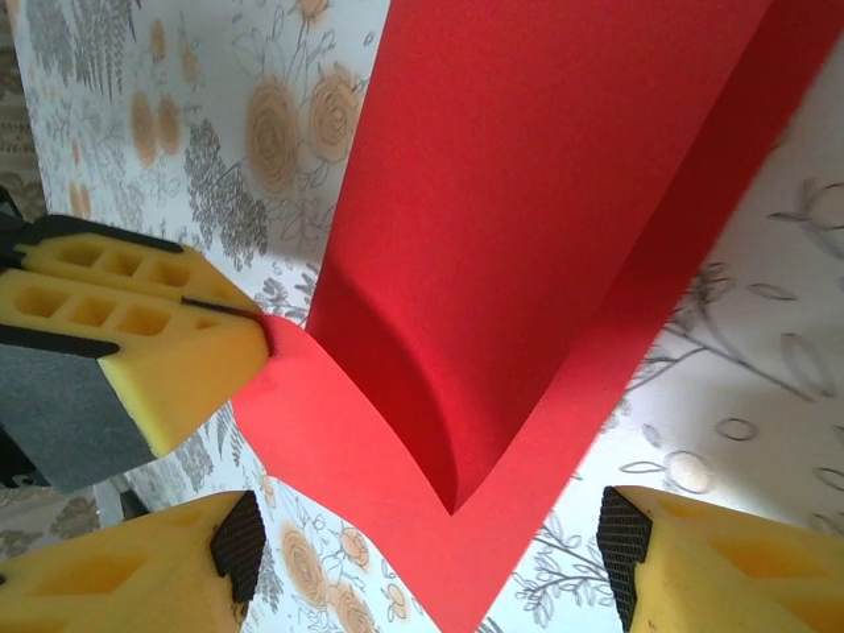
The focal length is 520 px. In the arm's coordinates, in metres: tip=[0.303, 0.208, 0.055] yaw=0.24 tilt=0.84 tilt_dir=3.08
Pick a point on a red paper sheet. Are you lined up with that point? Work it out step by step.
Red paper sheet: pixel (555, 157)
Where the gripper would land if lowered vertically: (558, 439)
Error right in the image ~ -0.001 m
Error up in the image ~ 0.064 m
Image right, in the arm's axes = (cos(yaw), sin(yaw)) = (cos(0.24), sin(0.24)) = (0.971, 0.238)
Image up, in the arm's axes = (-sin(yaw), cos(yaw)) = (-0.238, 0.971)
Move = error right * image right + error up * image up = -0.001 * (0.971, 0.238) + 0.064 * (-0.238, 0.971) = (-0.016, 0.062) m
Target = tip + move = (0.303, 0.208) + (-0.016, 0.062) = (0.287, 0.270) m
Length of the move = sqrt((-0.016)**2 + 0.062**2) = 0.064 m
Lined up (within 0.02 m)? 0.064 >= 0.02, so no
